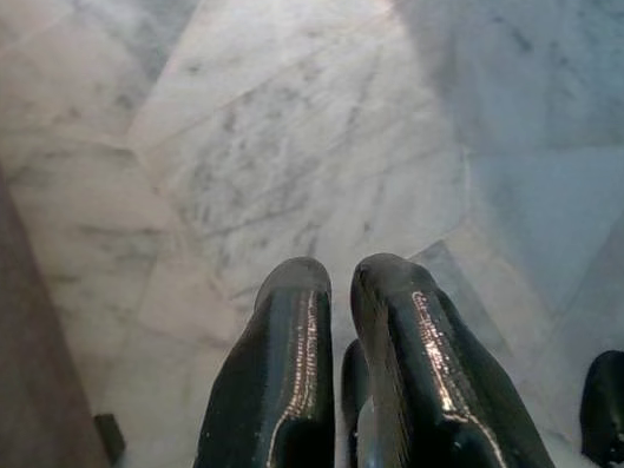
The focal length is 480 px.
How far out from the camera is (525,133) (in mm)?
637

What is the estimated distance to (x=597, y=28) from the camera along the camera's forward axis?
2.125ft

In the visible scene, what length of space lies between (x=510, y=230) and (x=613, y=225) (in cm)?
13.4

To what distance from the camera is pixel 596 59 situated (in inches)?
25.30

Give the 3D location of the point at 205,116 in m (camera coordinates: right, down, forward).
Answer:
(-0.147, -0.163, 0.669)

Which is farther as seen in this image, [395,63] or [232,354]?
[395,63]

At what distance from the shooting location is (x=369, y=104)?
0.66 m

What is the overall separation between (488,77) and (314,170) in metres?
0.27

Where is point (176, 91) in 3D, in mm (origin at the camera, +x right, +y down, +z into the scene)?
(-189, -199, 675)

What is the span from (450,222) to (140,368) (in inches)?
17.89

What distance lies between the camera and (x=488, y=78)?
0.65 meters

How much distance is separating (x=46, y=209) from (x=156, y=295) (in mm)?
204

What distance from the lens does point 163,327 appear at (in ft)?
2.11

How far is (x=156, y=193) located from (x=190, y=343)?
209 mm

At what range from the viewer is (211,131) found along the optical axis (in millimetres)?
665

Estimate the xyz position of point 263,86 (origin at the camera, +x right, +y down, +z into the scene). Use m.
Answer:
(-0.067, -0.203, 0.668)

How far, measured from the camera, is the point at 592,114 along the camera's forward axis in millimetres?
634

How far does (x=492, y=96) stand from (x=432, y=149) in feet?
0.36

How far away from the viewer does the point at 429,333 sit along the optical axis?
0.07 meters

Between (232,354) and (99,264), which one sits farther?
(99,264)
